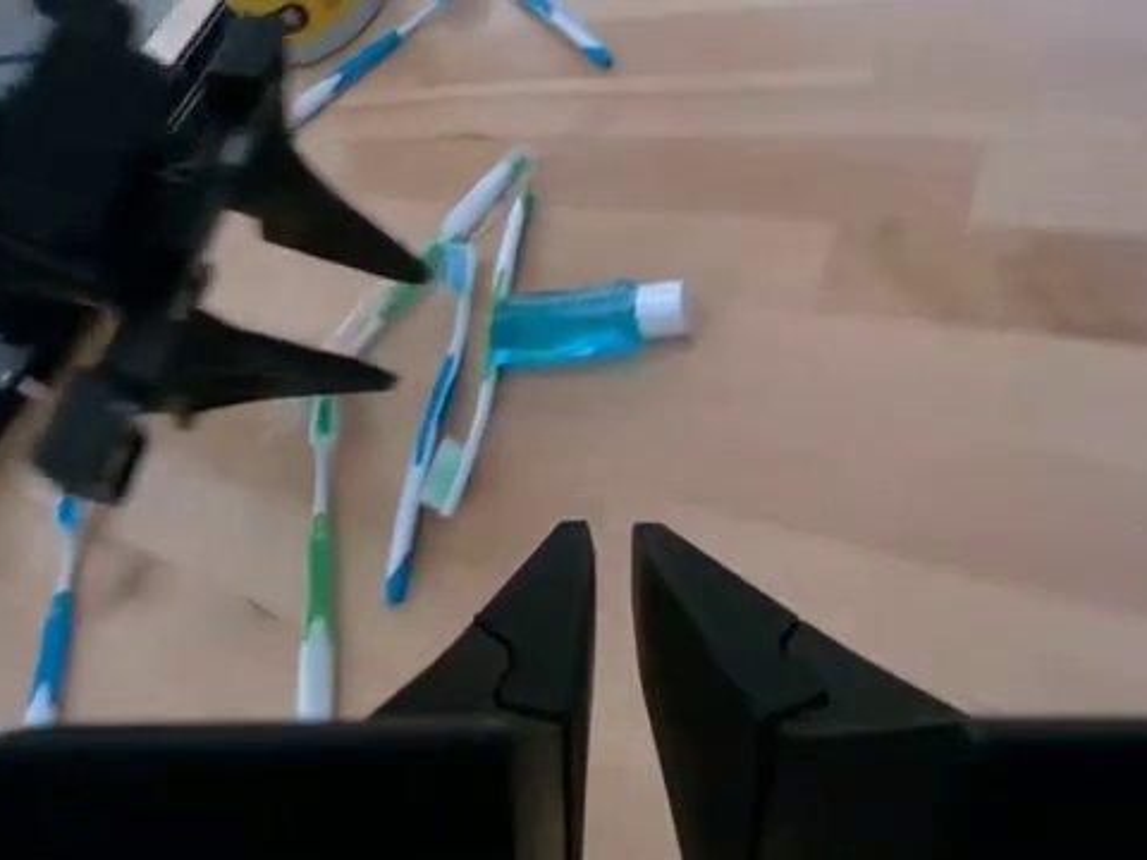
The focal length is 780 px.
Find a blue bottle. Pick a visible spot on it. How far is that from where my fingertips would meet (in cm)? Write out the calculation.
Where the fingertips would meet: at (621, 555), depth ≈ 10.9 cm
Blue bottle: at (589, 323), depth ≈ 33.7 cm
Forward = object depth - fingertip depth = 33.7 - 10.9 = 22.8 cm
Right of the fingertips ≈ 0.8 cm
Down from the fingertips ≈ -6.2 cm
Total distance = √(forward² + right² + down²) = √(22.8² + 0.8² + (-6.2)²) = 23.6 cm
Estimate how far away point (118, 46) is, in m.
0.220
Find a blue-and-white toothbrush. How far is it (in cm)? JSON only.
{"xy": [457, 275], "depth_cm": 40.3}
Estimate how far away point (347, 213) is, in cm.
29.2
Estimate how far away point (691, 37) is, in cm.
42.2
